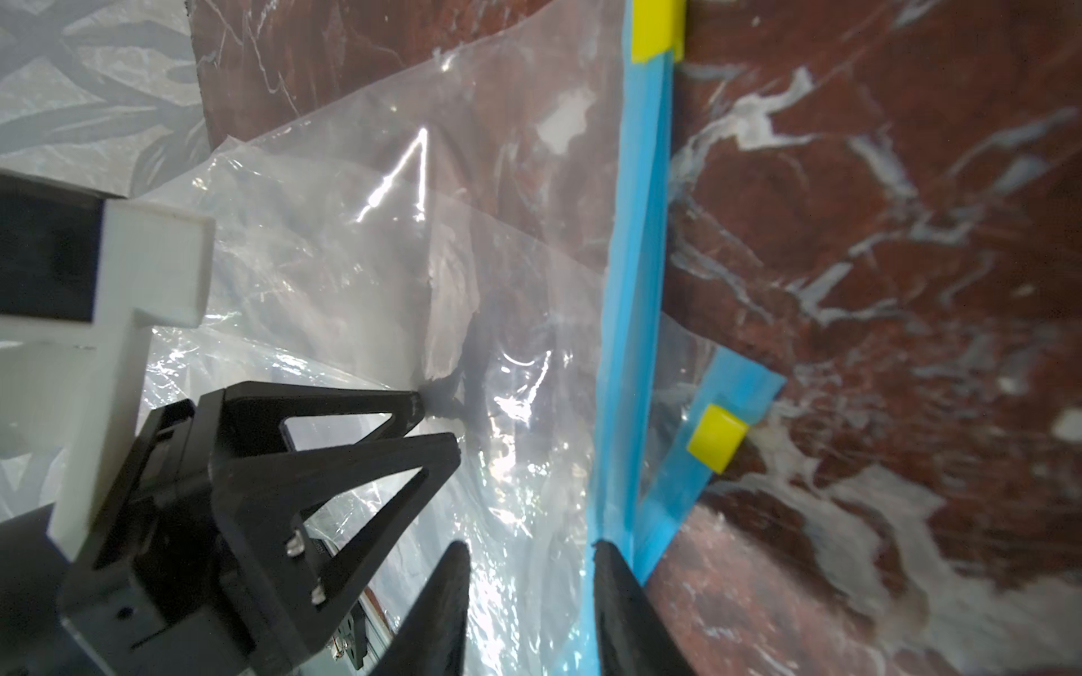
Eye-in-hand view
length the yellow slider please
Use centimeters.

1.4 cm

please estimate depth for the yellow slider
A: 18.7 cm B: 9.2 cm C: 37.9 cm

B

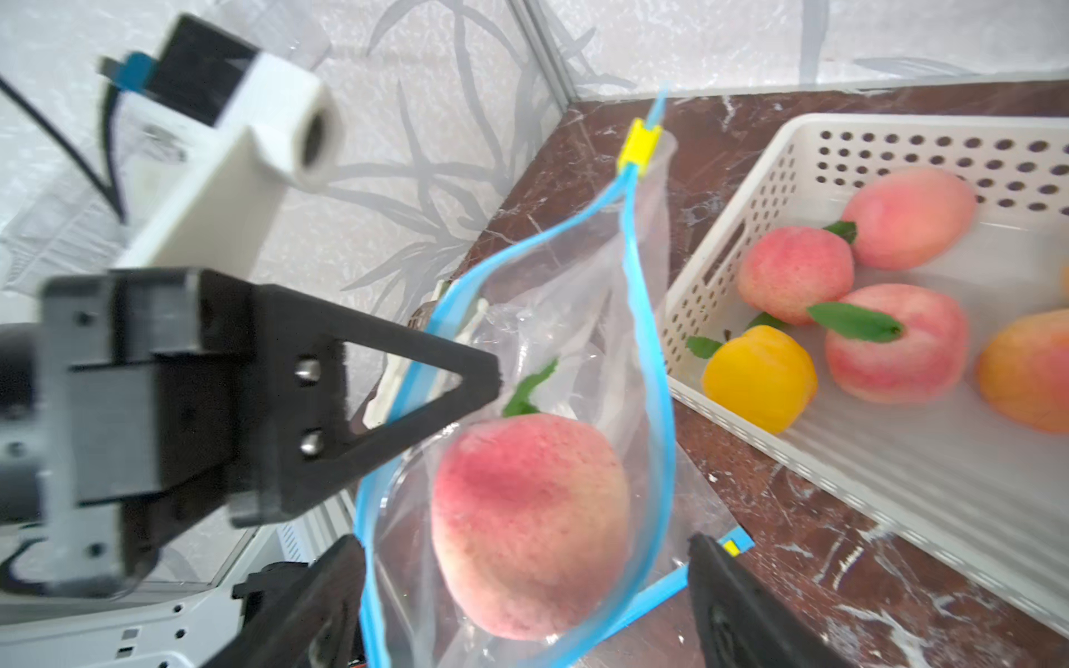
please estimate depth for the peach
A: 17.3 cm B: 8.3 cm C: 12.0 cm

C

